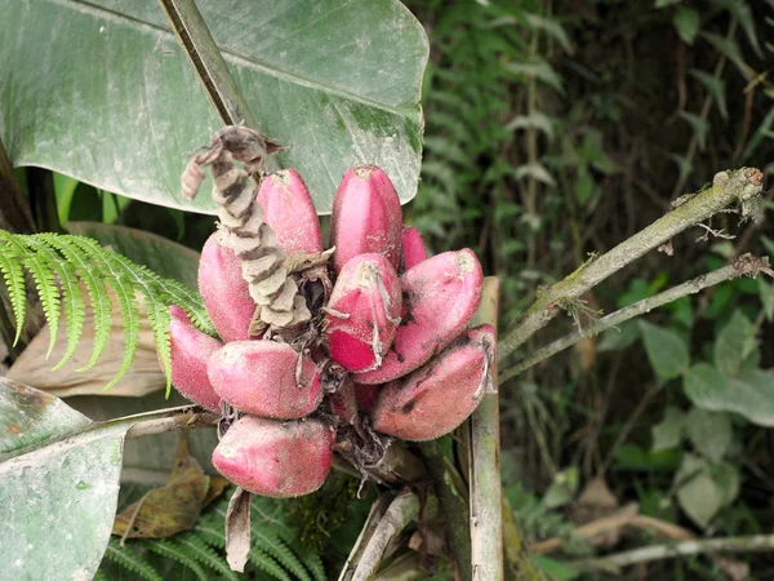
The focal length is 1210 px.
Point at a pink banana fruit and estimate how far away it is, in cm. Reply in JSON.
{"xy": [431, 311], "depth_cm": 53.0}
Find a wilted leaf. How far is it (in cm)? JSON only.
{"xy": [167, 502], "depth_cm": 65.5}
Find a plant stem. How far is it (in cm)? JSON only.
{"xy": [644, 306], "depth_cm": 57.9}
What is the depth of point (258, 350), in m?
0.507
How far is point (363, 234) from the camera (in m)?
0.541
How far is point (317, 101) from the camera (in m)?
0.659
